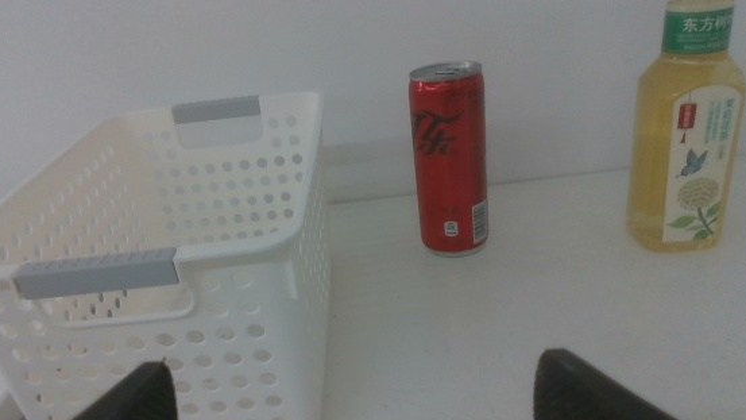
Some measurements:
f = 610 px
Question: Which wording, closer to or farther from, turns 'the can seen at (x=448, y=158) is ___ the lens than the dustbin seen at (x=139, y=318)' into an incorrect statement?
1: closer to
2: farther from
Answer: 1

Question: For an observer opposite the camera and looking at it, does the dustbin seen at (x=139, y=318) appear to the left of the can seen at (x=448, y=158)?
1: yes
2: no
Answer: 2

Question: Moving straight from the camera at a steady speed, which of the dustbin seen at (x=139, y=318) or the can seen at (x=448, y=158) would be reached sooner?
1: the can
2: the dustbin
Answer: 2

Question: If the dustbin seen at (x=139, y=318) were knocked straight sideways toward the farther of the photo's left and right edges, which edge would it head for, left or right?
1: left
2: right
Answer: 2

